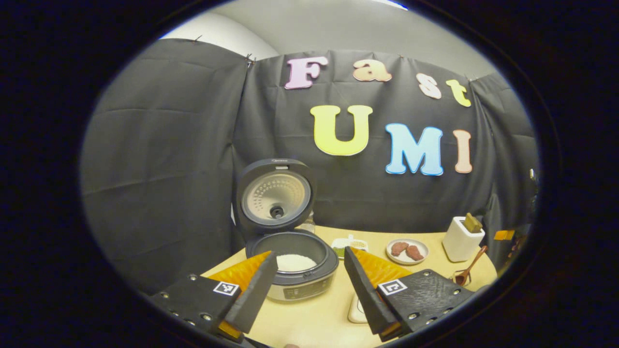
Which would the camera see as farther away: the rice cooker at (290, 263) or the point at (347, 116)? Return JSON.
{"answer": "point at (347, 116)"}
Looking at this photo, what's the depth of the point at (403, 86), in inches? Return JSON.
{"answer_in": 26.3}
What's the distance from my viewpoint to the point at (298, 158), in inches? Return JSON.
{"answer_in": 35.9}
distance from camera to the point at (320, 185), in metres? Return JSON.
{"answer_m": 0.900}
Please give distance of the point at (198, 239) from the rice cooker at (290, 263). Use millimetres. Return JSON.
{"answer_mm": 679}
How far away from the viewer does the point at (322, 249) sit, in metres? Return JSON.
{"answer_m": 0.403}
